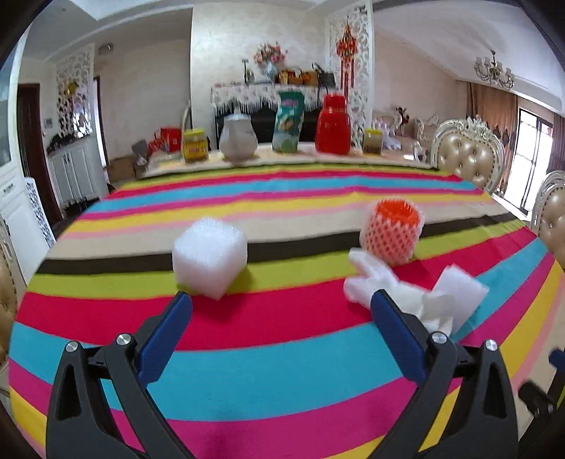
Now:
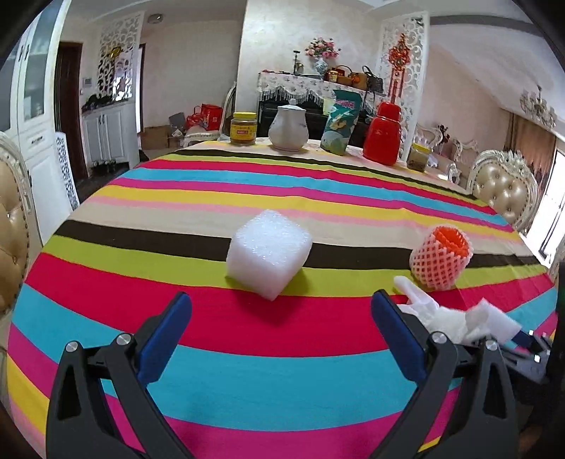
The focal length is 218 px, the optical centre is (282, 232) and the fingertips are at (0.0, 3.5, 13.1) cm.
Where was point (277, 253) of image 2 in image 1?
[213, 255]
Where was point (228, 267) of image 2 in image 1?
[176, 276]
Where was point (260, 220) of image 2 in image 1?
[196, 228]
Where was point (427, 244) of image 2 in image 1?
[370, 220]
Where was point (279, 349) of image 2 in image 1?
[227, 342]
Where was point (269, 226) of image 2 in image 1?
[204, 232]
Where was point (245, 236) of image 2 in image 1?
[183, 245]
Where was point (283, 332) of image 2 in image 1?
[230, 327]
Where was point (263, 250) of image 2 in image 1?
[201, 254]
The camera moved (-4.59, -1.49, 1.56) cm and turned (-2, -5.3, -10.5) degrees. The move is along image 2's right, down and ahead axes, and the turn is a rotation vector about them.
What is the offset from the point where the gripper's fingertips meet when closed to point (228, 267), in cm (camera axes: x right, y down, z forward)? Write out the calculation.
Same point in image 1: (176, 276)
Lens distortion: too large to triangulate
Estimated depth ≈ 21.2 cm
Right of the camera ≈ -5.4 cm
Down from the camera ≈ 3.5 cm
Offset = (right, down, depth) − fingertips = (-5.4, 3.5, 21.2) − (0.0, 3.5, 13.1) = (-5.4, 0.0, 8.1) cm
Would the fingertips close on that exact spot? no
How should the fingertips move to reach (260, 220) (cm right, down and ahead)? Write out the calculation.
Same point in image 1: (196, 228)
Lens distortion: too large to triangulate
Estimated depth ≈ 21.4 cm
Right of the camera = (x − centre x) × depth ÷ focal length = (260 − 282) × 21.4 ÷ 218 = -2.2 cm
Down from the camera = (y − centre y) × depth ÷ focal length = (220 − 232) × 21.4 ÷ 218 = -1.2 cm
Offset = (right, down, depth) − fingertips = (-2.2, -1.2, 21.4) − (0.0, 3.5, 13.1) = (-2.2, -4.7, 8.3) cm
Would the fingertips close on that exact spot? no
